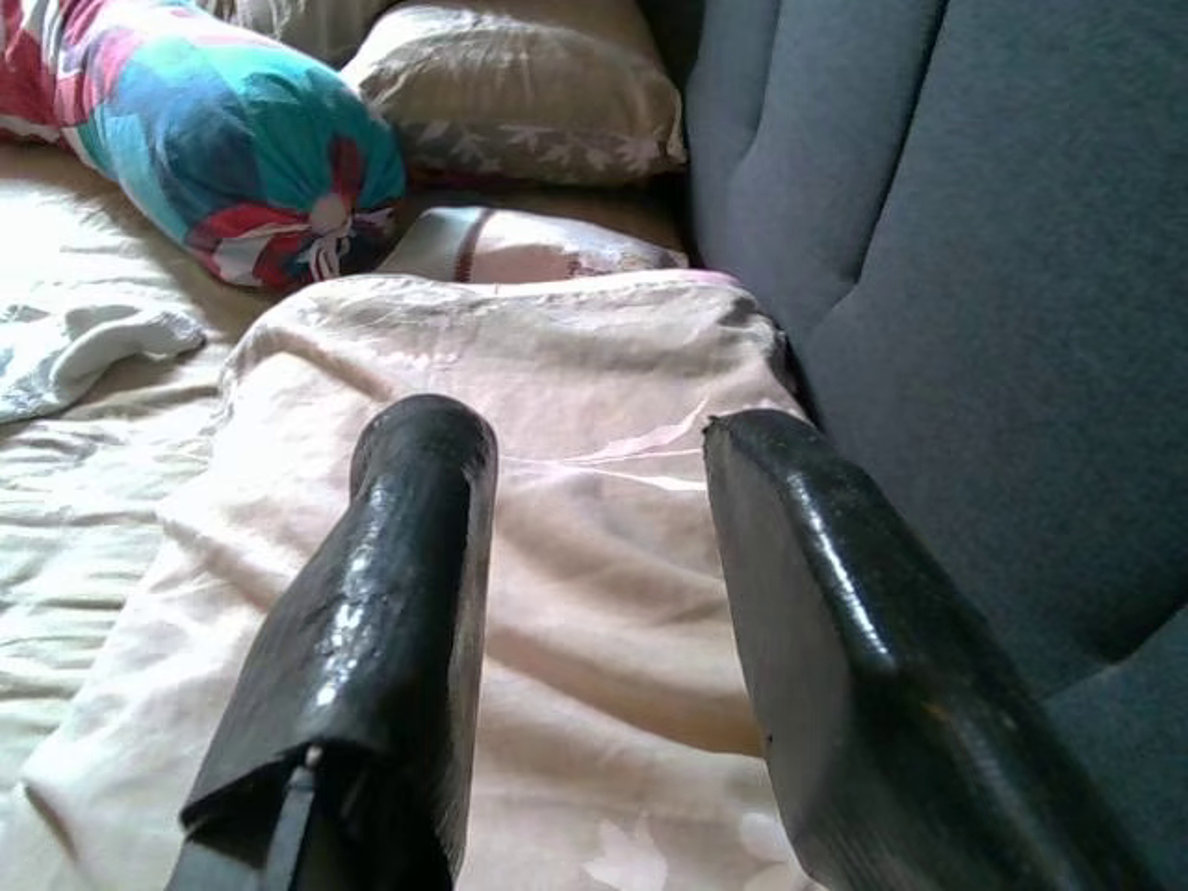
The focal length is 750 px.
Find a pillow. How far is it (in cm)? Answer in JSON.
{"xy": [485, 245], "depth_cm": 70.0}
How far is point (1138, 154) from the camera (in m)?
0.222
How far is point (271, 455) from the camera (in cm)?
39.9
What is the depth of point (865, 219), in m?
0.413
